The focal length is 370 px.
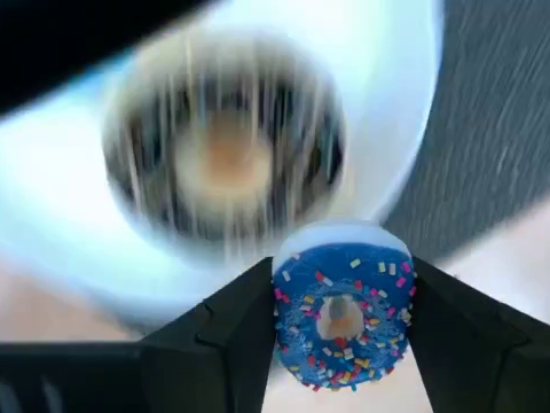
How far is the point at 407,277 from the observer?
8.4 cm

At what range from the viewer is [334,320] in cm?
9.1

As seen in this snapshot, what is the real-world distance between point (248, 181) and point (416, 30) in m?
0.075

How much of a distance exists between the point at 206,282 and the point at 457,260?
0.388 feet

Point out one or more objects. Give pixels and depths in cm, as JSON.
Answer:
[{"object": "blue sprinkled donut", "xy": [339, 316], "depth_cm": 9.1}, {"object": "chocolate donut", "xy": [220, 149], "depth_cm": 12.1}, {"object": "white plate", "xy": [42, 218], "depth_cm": 16.3}]

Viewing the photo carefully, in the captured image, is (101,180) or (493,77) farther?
(101,180)

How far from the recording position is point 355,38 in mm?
131

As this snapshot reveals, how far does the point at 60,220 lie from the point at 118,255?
27mm

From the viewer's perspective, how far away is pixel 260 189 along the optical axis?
128mm

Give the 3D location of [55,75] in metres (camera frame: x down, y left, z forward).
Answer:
(-0.050, 0.082, 0.148)

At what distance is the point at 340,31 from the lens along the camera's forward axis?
0.132 meters

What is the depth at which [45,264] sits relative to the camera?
0.546ft

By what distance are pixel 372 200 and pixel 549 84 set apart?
86 millimetres

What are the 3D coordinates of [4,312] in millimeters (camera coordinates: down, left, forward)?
(57, 144, 210)

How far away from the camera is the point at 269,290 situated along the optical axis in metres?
0.090

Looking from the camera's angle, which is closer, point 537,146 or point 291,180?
point 291,180

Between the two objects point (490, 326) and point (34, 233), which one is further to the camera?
point (34, 233)

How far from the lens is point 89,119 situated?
0.511ft
